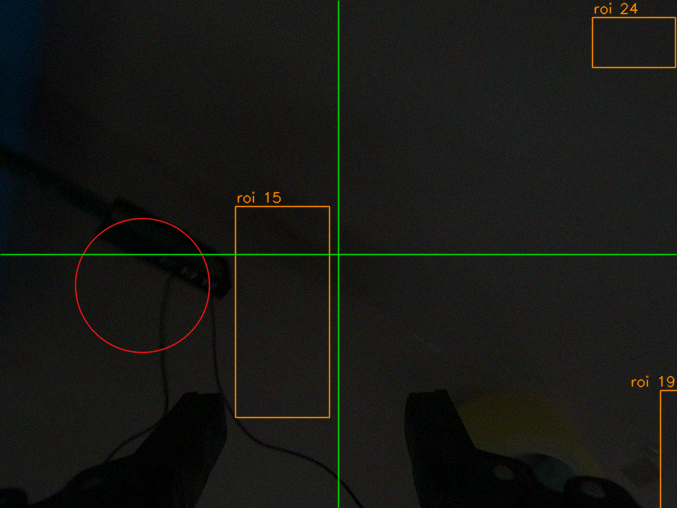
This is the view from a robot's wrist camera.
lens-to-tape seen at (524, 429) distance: 29.1 cm.
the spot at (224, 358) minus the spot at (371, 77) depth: 7.4 cm.
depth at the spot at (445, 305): 30.3 cm.
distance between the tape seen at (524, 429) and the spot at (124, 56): 36.5 cm.
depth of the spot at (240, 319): 31.4 cm.
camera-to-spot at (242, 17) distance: 24.4 cm.
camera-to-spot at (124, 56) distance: 25.3 cm.
